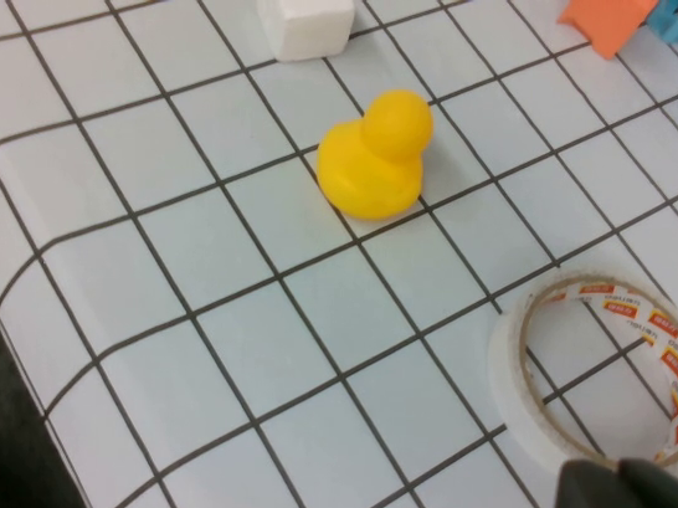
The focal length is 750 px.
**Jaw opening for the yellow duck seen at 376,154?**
4.4 centimeters

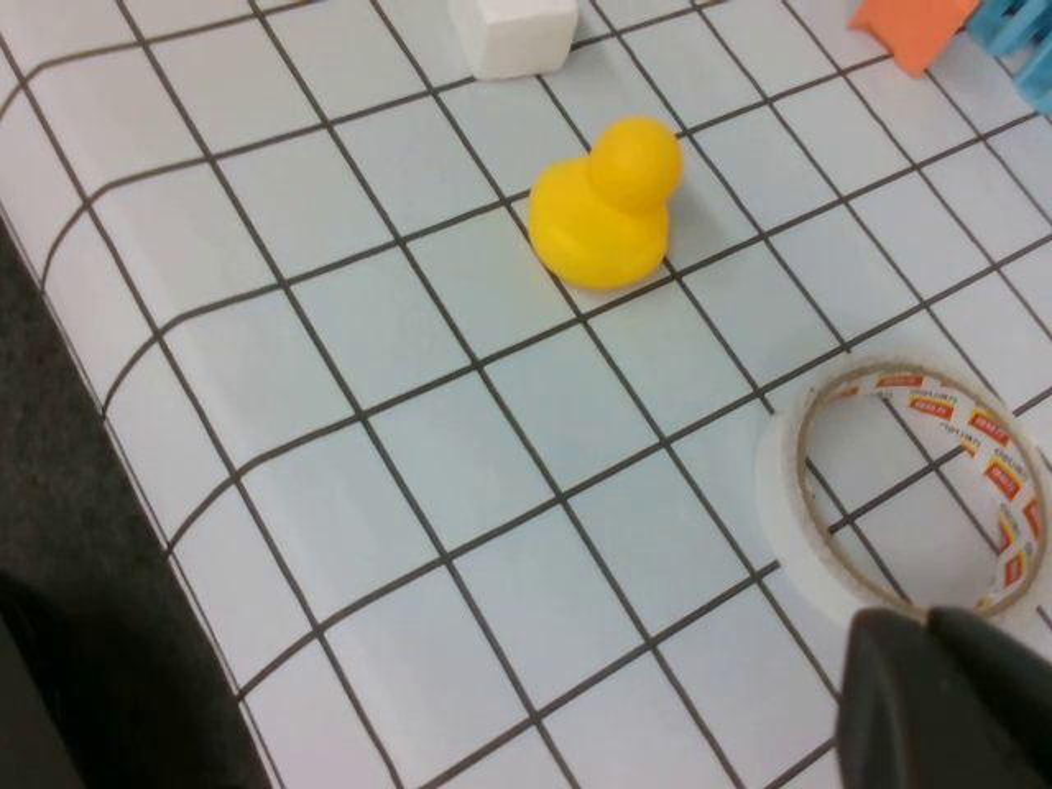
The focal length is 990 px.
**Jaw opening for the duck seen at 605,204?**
4.4 centimeters

